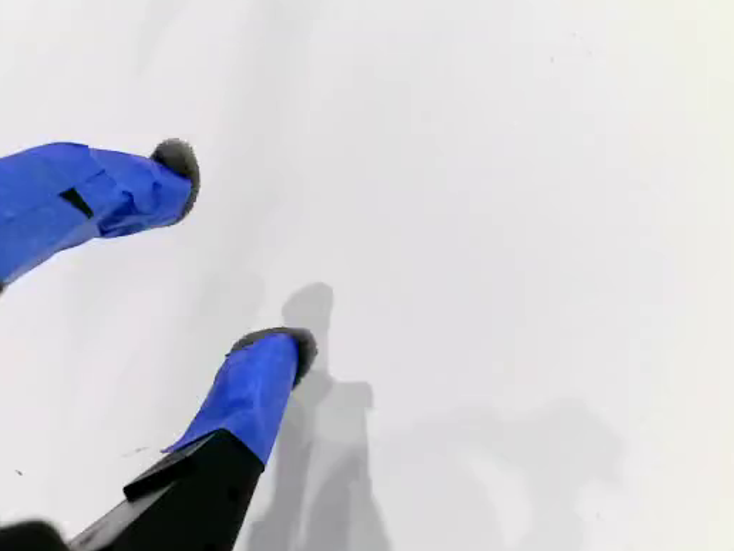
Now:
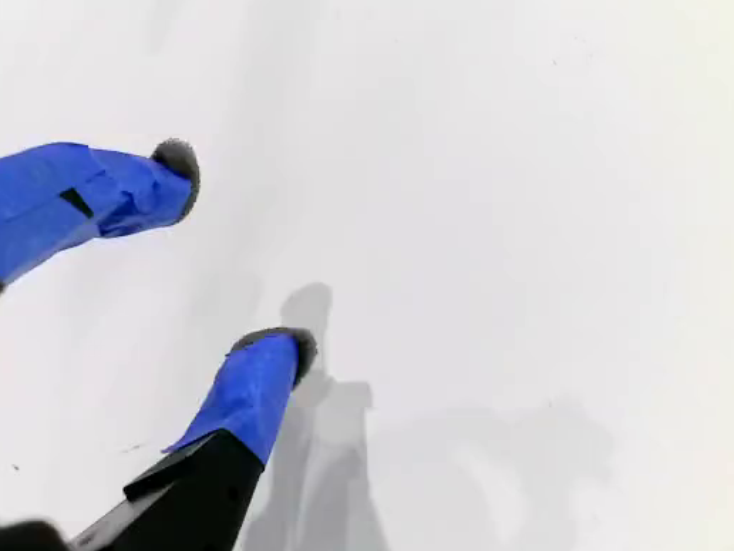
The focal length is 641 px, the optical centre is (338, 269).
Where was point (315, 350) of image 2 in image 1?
[315, 351]
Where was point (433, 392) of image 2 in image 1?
[435, 390]
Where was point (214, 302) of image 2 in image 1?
[214, 303]
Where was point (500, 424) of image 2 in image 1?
[502, 422]
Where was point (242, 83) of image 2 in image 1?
[242, 84]
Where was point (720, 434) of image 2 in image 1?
[726, 429]
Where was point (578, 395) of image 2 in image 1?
[581, 391]
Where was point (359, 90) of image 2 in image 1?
[358, 89]
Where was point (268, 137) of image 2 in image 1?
[267, 137]
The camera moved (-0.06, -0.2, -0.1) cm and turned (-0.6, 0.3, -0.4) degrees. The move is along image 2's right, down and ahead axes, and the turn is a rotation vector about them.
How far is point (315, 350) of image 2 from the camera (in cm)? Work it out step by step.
Same point in image 1: (315, 351)
Lens distortion: small
With the camera's turn undone = (315, 351) rotated by (0.6, -0.3, 0.4) degrees = (311, 344)
Disparity in y = 344 − 350 = -6 px, too small to triangulate
Depth ≈ 16.5 cm
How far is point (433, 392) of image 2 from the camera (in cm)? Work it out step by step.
Same point in image 1: (435, 390)
Lens distortion: small
With the camera's turn undone = (435, 390) rotated by (0.6, -0.3, 0.4) degrees = (431, 384)
Disparity in y = 384 − 392 = -8 px, too small to triangulate
Depth ≈ 14.3 cm
